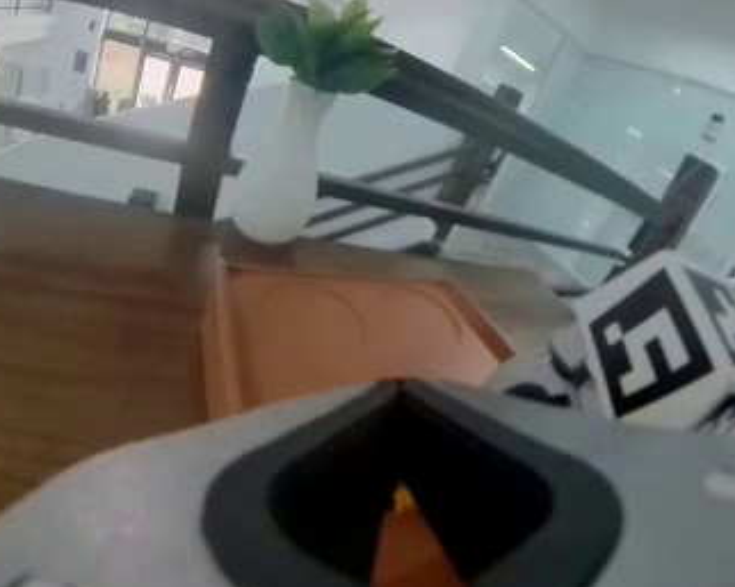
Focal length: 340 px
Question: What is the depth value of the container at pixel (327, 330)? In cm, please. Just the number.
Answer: 26

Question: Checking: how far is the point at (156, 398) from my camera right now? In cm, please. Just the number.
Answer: 23

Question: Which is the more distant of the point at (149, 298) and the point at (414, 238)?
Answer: point at (414, 238)

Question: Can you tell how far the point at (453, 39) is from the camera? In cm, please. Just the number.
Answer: 277

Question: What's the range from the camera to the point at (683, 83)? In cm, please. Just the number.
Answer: 219

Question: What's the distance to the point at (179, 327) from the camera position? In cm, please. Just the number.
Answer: 28

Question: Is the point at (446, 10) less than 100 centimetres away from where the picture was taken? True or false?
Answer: False

